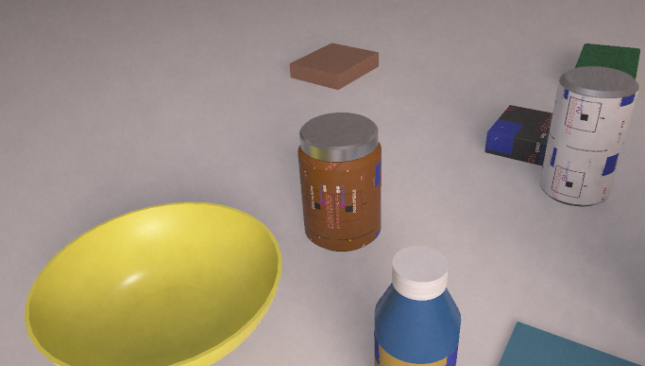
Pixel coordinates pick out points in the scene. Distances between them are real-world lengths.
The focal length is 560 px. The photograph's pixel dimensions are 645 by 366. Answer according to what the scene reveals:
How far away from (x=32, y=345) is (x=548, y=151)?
495mm

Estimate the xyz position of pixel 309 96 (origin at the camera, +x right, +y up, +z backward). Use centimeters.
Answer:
(-1.9, 12.5, -81.3)

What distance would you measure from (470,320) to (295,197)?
0.233 metres

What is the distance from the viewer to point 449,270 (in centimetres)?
48.7

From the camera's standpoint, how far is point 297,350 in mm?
422

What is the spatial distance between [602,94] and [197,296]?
0.389 m

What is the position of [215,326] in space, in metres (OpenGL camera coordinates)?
(-0.085, -0.114, -0.440)

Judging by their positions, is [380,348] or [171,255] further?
[171,255]

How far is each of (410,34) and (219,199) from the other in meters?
0.574

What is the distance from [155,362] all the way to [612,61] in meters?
0.703

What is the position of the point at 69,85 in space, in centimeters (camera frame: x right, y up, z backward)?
(-41.3, 15.8, -90.4)

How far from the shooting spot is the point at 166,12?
1.238m

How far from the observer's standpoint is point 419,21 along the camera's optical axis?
1081 mm

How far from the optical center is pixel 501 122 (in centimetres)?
65.4

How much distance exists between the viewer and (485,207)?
56.2 centimetres

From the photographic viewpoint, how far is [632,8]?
1068mm

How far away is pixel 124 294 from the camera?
0.473m

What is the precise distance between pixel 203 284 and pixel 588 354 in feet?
1.006

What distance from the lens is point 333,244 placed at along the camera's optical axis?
1.658 feet
